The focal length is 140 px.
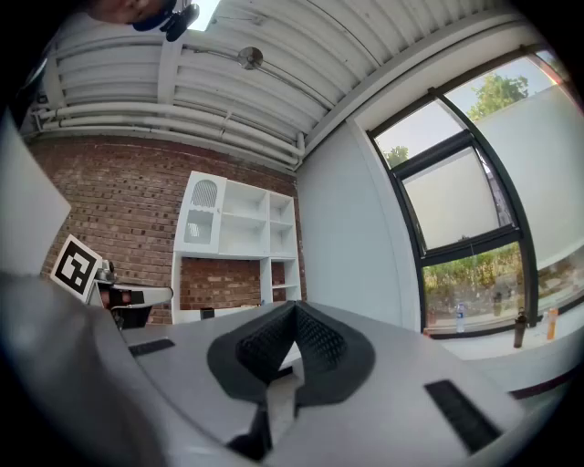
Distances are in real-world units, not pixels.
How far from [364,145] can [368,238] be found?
0.898 meters

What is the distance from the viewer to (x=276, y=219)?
5.104 ft

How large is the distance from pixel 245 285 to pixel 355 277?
0.991 m

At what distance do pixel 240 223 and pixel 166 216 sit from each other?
0.686 metres

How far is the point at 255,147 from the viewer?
1.405 metres

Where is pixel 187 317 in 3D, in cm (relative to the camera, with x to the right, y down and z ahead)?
(-81.5, 64.1, 79.0)

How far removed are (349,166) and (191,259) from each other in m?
1.713

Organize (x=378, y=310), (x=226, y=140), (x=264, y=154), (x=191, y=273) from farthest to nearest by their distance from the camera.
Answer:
1. (x=264, y=154)
2. (x=226, y=140)
3. (x=191, y=273)
4. (x=378, y=310)

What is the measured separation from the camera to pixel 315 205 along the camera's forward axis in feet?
5.361

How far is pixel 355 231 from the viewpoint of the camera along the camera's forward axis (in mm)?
1152

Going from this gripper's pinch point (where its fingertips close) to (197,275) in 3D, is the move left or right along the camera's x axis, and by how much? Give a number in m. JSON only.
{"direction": "left", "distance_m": 0.820}

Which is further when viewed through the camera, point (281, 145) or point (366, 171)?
point (281, 145)

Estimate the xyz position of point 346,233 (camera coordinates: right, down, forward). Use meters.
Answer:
(0.471, 0.006, 1.225)

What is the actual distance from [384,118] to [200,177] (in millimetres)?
2002

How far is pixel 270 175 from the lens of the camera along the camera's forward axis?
1.786 meters

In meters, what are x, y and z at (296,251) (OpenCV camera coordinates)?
(0.010, 0.169, 1.290)

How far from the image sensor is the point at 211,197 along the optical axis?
0.952 m

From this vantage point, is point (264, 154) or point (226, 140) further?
point (264, 154)

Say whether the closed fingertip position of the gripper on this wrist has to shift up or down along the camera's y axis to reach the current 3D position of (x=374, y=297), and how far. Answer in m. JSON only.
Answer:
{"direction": "down", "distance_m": 0.444}

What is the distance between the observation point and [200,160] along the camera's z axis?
4.104 feet

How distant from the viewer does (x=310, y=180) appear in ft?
5.783

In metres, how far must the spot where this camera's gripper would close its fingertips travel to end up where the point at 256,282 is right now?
1.309

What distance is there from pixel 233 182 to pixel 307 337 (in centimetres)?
128.5

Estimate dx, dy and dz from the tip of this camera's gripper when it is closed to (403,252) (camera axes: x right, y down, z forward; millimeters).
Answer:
(756, 77, 698)

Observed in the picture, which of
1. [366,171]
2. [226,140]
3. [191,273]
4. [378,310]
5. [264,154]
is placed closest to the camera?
[378,310]

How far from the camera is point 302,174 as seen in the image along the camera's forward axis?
193.1cm
